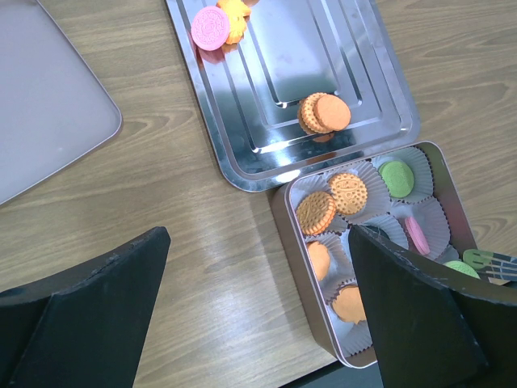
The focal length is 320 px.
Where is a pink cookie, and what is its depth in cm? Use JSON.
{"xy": [211, 23], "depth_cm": 34.1}
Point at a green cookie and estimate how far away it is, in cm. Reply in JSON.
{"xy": [397, 175], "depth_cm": 37.6}
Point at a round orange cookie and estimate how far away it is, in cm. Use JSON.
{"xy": [317, 209], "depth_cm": 32.3}
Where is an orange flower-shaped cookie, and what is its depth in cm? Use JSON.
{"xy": [239, 14], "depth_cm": 35.4}
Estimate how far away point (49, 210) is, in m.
0.298
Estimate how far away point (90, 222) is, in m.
0.305
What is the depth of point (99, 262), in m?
0.099
